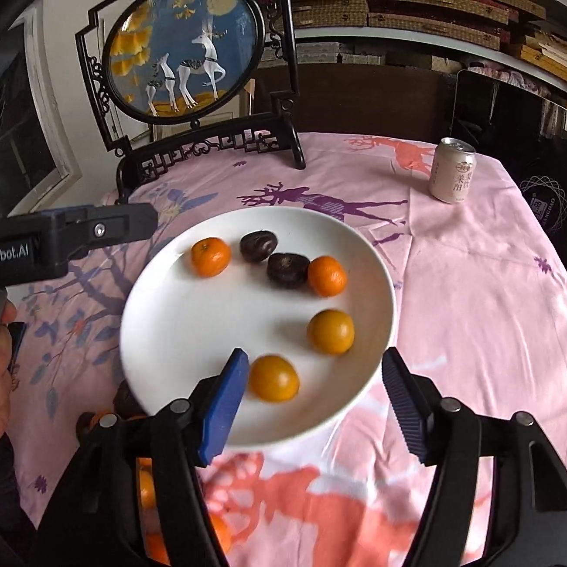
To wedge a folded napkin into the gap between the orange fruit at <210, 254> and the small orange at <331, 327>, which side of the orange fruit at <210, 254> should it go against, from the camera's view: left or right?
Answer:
right
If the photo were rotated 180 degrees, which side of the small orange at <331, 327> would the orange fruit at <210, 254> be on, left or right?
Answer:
right
